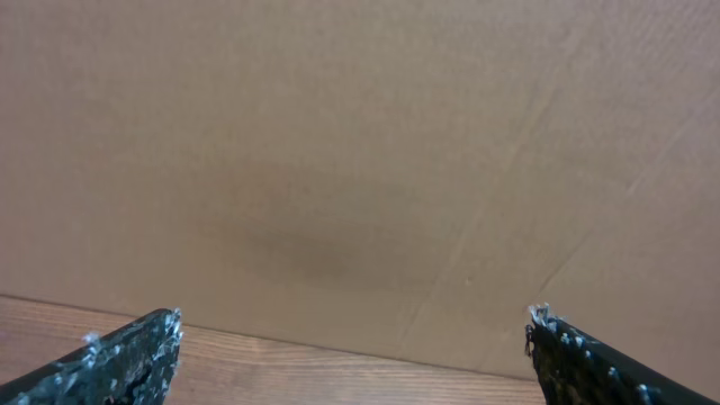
Input: Tell me the distance from the viewpoint to the spot at pixel 485,165. In cm, please.
Output: 36.8
Input: Checking: how far is the spot at pixel 120,82 from my camera right now? In cm, please.
Output: 34.1
Input: Give me the range from the camera to the spot at pixel 280,383. In cm, please.
Output: 56.8
